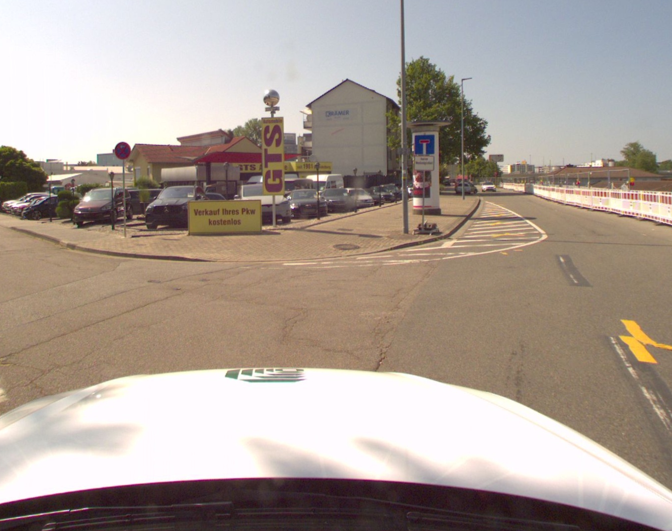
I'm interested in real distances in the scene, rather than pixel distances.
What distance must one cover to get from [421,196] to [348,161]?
138 feet

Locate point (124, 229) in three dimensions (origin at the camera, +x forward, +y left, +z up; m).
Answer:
(17.64, 8.21, 1.31)

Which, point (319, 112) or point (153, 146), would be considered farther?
point (319, 112)

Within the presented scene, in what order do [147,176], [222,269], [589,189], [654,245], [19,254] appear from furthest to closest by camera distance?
[147,176] → [589,189] → [654,245] → [19,254] → [222,269]

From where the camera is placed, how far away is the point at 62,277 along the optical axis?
8.51 meters

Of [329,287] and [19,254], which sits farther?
[19,254]

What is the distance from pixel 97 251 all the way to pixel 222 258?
150 inches

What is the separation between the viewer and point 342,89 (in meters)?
62.4

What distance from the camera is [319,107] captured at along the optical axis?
209 feet

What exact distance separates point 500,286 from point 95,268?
7623mm

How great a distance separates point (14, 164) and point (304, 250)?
4289 cm

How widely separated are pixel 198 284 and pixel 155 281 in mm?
904

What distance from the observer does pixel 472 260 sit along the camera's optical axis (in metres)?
10.6

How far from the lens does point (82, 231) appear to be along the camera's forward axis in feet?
59.8

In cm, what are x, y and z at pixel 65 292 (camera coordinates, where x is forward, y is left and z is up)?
(709, 421, -46)

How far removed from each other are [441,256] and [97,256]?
8.42 metres

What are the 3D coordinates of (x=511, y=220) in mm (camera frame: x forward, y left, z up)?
(20389, -6739, 1845)

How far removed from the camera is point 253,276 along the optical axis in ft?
29.0

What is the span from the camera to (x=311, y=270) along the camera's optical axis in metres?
9.76

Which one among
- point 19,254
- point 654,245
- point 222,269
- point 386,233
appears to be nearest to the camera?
point 222,269

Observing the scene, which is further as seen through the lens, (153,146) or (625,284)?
(153,146)

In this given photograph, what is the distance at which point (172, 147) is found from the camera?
54068 millimetres

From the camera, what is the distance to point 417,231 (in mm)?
15655
